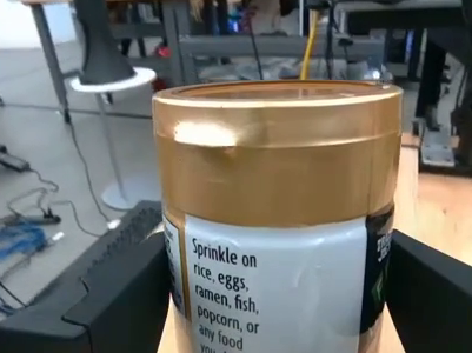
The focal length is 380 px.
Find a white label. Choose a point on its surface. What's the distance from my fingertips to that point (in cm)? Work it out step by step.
Where the fingertips would meet: at (279, 249), depth ~ 11.0 cm
White label: at (277, 278), depth ~ 7.7 cm
Ahead = object depth - fingertip depth = 7.7 - 11.0 = -3.3 cm
Right of the fingertips ~ -0.4 cm
Down from the fingertips ~ 0.0 cm
Total distance = sqrt(ahead**2 + right**2 + down**2) = sqrt((-3.3)**2 + (-0.4)**2 + 0.0**2) = 3.3 cm
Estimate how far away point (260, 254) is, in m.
0.076
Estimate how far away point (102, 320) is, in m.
0.063
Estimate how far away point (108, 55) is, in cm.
177.1
